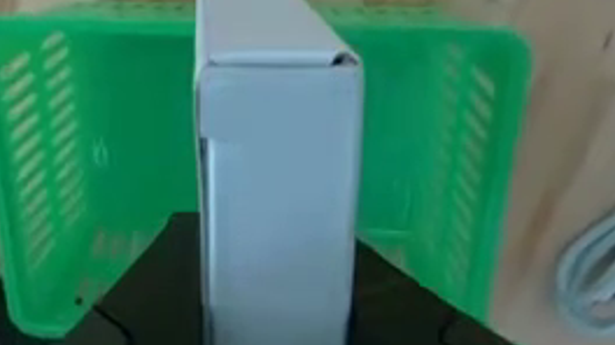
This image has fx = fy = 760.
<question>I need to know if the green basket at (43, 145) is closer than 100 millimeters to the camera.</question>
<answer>No</answer>
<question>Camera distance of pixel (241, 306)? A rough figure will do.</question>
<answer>75 millimeters</answer>
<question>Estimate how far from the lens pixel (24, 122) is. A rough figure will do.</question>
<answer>229 millimeters</answer>
